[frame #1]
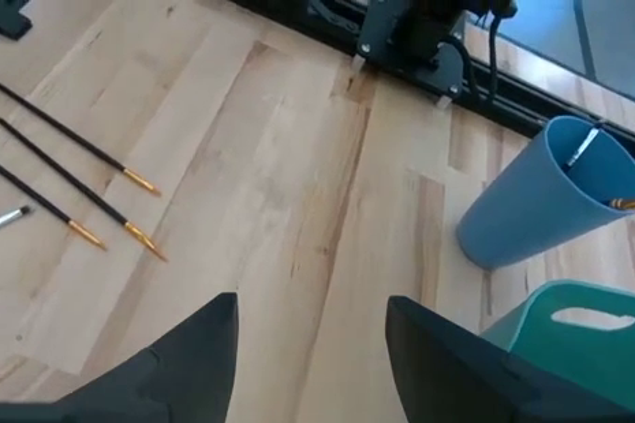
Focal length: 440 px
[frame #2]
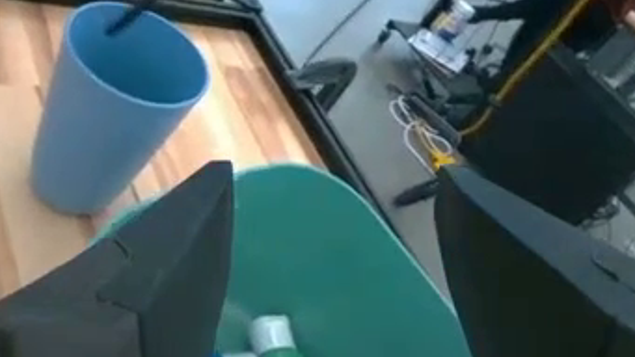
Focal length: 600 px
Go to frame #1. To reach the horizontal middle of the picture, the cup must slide left.
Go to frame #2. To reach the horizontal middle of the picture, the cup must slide right.
